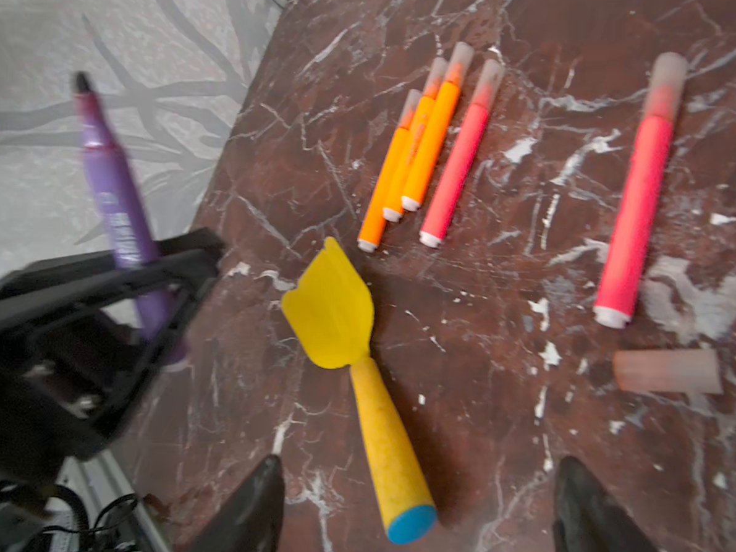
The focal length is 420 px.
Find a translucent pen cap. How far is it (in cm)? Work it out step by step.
Position in the image: (670, 69)
Opposite edges: (660, 115), (673, 52)
Apparent size = sqrt((673 - 660)**2 + (115 - 52)**2) = 64 px
Actual size ~ 3.2 cm
Distance = focal length * actual size / apparent size = 420 * 3.2 / 64 = 21.0 cm
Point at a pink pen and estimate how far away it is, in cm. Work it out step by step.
Position in the image: (653, 138)
Opposite edges: (609, 326), (676, 54)
Apparent size = sqrt((676 - 609)**2 + (326 - 54)**2) = 280 px
Actual size ~ 13.3 cm
Distance = focal length * actual size / apparent size = 420 * 13.3 / 280 = 19.9 cm
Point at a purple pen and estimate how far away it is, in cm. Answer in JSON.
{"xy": [105, 162], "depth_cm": 15.6}
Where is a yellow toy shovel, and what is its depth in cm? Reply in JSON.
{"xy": [327, 308], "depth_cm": 32.1}
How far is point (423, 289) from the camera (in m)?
0.28
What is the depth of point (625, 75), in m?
0.24
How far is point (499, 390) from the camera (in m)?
0.22
